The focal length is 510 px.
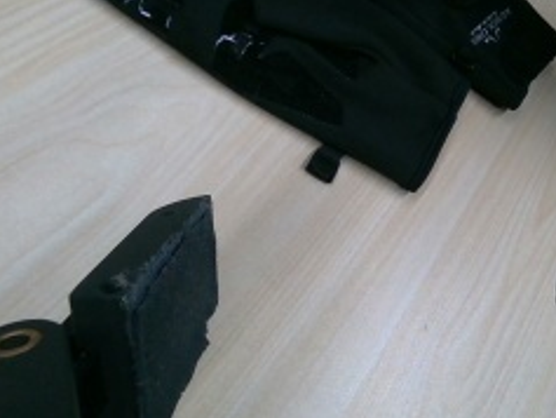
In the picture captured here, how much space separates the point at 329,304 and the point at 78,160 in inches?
4.43

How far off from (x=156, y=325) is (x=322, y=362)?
0.135 metres

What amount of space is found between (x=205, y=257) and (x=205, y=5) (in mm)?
173

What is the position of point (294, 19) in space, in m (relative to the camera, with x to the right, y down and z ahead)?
(0.008, -0.092, 0.246)

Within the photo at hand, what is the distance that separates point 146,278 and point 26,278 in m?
0.128

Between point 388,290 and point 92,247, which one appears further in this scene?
point 388,290

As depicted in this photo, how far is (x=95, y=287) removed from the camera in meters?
0.072

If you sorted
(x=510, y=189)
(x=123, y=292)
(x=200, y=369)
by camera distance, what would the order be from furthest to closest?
(x=510, y=189) → (x=200, y=369) → (x=123, y=292)

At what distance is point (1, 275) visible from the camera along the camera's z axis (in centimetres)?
18.2

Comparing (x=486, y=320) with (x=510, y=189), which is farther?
(x=510, y=189)

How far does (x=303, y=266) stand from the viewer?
213mm

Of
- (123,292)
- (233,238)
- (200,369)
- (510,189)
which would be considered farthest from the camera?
(510,189)

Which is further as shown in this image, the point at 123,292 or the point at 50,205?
the point at 50,205

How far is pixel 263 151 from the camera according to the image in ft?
0.752

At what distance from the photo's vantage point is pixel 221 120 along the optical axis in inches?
9.02

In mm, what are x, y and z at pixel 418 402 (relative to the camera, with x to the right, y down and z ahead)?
(57, 79, 203)

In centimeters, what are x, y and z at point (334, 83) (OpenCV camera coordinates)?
(2.7, -6.0, 24.2)

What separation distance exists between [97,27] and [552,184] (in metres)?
0.248

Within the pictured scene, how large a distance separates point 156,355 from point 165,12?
0.632ft

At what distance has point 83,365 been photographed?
0.234 ft

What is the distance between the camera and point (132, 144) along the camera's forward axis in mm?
214

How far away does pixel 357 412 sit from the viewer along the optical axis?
0.640 ft

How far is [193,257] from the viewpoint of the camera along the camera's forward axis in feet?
0.298
